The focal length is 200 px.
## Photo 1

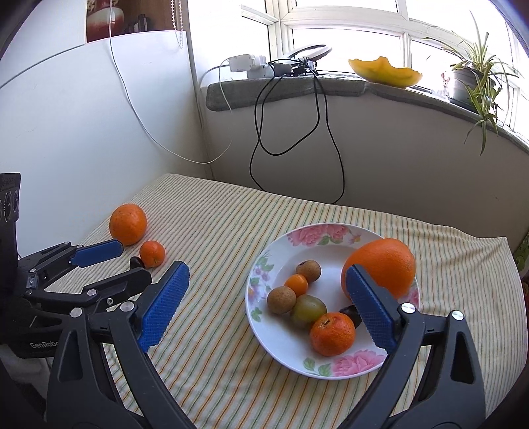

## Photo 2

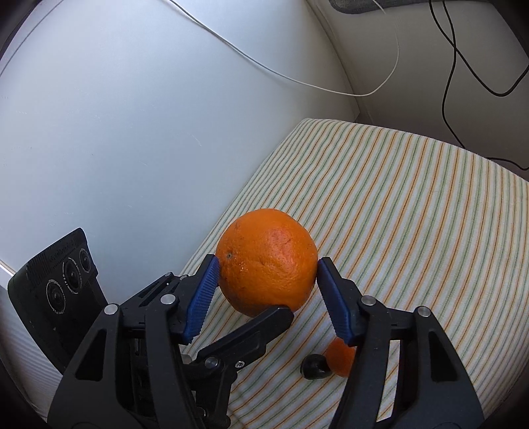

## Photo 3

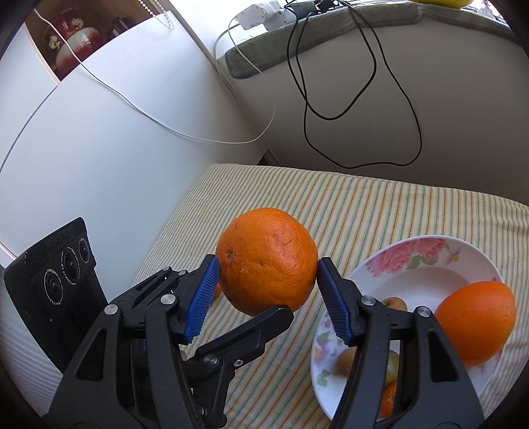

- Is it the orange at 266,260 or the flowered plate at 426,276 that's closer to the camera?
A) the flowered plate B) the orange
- B
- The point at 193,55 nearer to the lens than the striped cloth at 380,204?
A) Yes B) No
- B
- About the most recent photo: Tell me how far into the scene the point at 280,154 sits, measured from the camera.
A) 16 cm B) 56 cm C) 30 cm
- B
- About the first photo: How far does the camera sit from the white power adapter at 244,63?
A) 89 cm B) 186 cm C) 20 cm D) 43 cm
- D
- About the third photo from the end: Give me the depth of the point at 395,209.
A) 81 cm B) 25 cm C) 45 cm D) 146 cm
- C
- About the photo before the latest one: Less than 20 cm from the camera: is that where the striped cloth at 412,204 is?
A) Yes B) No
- A
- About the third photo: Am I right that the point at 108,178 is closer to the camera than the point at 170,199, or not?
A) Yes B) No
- A
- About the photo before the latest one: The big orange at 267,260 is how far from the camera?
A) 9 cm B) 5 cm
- A
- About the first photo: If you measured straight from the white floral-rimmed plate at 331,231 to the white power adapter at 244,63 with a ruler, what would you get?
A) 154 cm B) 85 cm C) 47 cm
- C
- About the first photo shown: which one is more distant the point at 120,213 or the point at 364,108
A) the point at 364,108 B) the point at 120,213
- A
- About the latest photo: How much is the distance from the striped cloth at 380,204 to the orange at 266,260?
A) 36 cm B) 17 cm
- B
